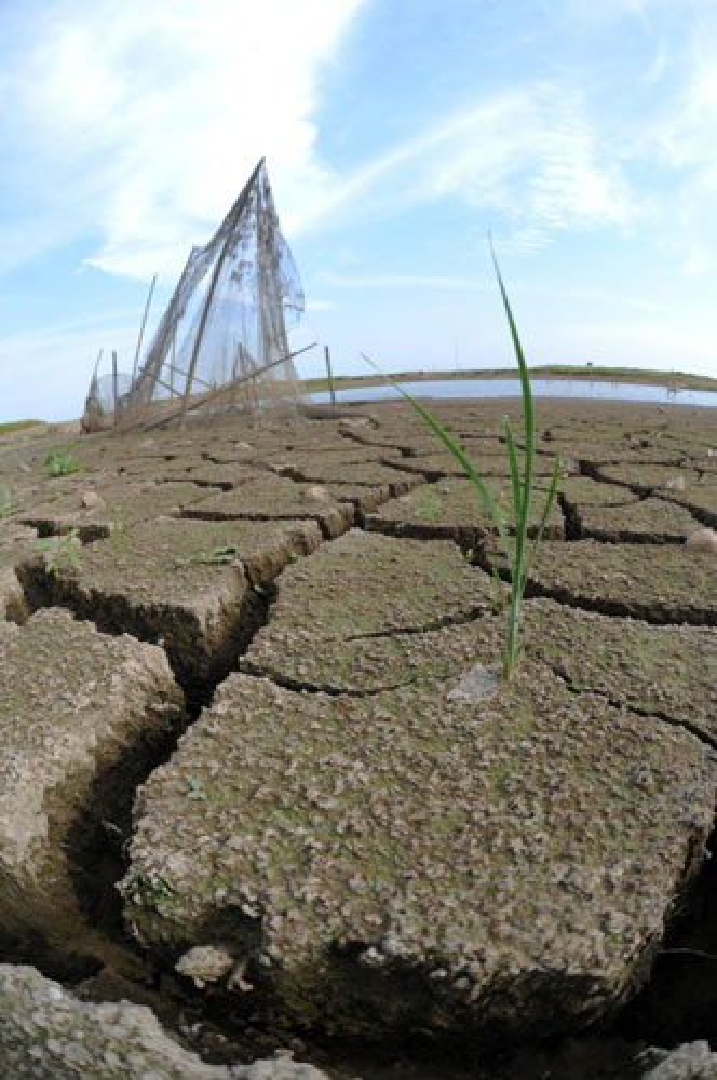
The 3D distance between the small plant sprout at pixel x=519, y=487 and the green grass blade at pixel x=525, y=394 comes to 59 millimetres.
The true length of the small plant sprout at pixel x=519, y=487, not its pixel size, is 203 millimetres.
